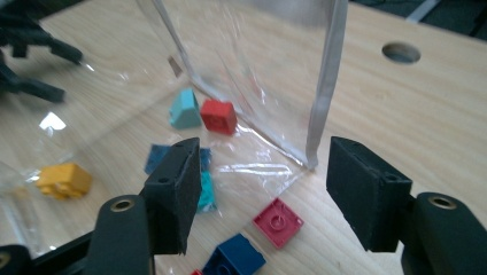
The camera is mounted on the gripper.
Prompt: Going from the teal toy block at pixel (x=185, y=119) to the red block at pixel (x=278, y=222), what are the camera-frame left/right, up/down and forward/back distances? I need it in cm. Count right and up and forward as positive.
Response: +9.4, -9.3, -6.3

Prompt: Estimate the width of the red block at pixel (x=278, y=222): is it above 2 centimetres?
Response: Yes.

